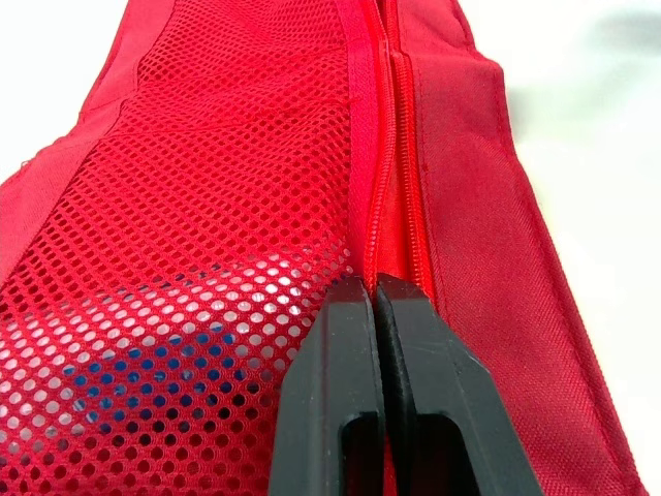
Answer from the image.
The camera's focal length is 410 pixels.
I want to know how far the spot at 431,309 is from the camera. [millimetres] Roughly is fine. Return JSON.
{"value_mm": 72}

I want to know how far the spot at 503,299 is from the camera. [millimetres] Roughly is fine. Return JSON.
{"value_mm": 101}

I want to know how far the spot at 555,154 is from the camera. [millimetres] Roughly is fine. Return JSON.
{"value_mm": 123}

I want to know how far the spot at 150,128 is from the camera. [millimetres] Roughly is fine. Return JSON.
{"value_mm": 144}

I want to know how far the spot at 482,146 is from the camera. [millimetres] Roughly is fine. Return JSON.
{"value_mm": 127}

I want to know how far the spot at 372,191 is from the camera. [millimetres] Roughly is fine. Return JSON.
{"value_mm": 109}

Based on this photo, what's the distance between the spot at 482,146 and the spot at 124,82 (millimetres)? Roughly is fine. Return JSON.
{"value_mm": 147}

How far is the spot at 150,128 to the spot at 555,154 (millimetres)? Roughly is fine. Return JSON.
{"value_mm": 136}

